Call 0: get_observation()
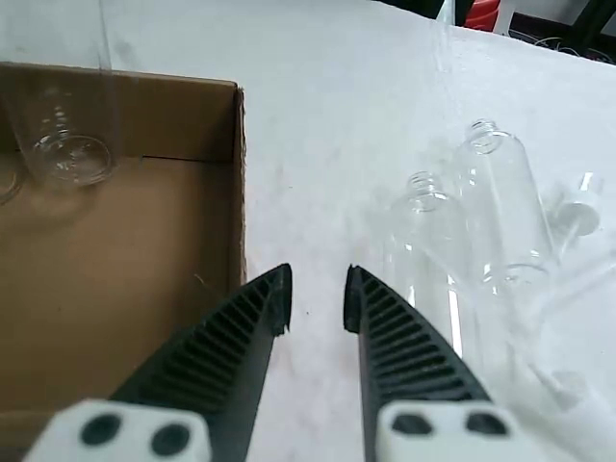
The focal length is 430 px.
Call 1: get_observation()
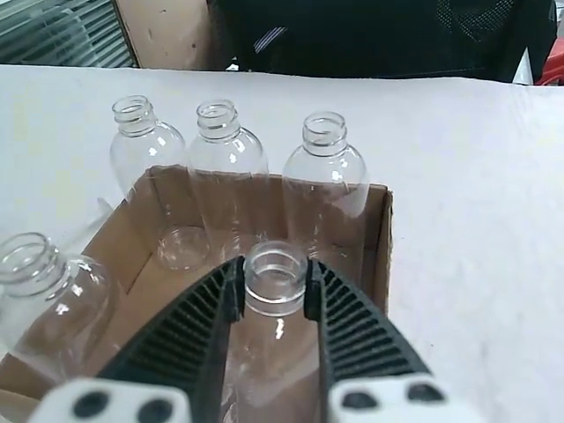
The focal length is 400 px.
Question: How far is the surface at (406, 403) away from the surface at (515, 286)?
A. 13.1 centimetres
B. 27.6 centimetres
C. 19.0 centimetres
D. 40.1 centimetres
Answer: B

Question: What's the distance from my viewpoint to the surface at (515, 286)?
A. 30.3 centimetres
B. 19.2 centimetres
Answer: A

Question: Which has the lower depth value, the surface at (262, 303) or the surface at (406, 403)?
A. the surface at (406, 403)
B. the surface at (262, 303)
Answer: A

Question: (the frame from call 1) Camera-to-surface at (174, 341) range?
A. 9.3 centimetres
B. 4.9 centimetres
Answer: A

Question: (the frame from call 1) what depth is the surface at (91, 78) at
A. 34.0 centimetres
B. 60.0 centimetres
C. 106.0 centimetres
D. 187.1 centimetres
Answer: B

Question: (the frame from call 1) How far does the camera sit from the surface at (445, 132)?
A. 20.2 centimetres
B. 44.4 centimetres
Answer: B

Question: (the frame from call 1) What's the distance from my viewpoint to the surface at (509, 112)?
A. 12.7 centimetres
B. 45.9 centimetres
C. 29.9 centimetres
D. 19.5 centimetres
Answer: B

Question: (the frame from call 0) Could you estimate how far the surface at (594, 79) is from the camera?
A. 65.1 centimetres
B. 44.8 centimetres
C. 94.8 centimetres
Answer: B

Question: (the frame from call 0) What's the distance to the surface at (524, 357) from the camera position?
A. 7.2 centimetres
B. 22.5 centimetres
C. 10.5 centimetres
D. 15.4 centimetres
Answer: B

